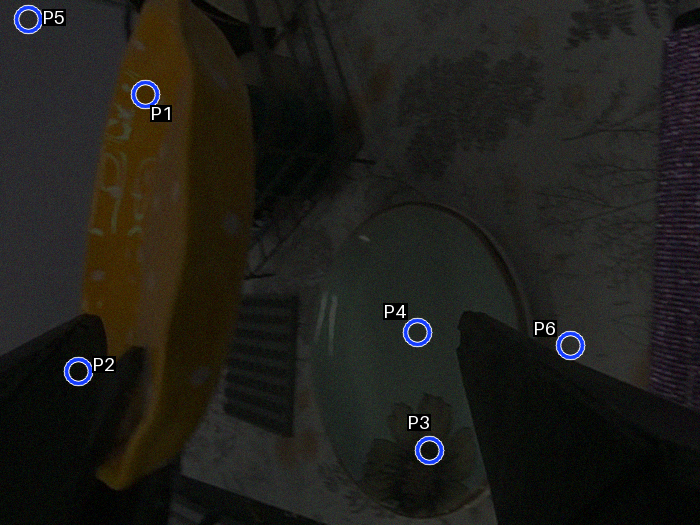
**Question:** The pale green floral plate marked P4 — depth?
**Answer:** 435mm.

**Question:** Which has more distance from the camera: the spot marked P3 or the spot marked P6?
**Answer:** The spot marked P3.

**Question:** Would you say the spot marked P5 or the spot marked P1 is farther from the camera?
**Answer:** The spot marked P5.

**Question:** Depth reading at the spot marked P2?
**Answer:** 126mm.

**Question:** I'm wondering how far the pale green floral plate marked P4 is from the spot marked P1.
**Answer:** 246mm.

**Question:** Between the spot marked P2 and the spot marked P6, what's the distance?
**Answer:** 281mm.

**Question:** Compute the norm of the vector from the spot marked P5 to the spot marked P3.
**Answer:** 800mm.

